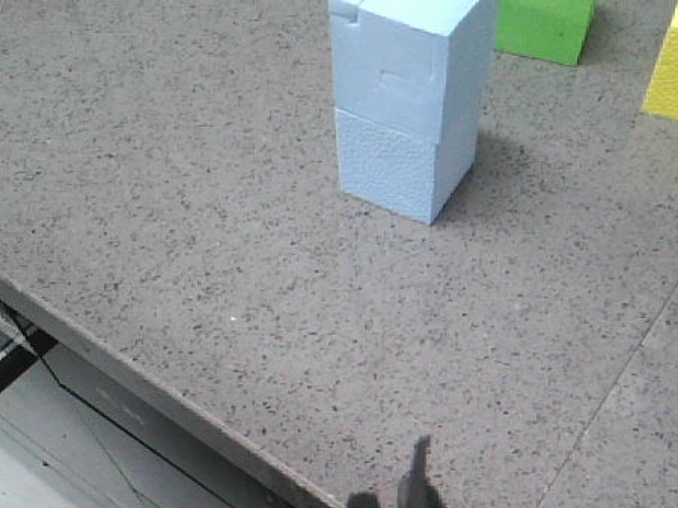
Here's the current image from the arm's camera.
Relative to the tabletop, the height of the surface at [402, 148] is 48 millimetres.
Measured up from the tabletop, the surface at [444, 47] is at 113 millimetres.
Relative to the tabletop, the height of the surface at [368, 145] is 42 millimetres.
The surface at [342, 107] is 60 millimetres above the tabletop.
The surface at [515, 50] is 0 millimetres above the tabletop.
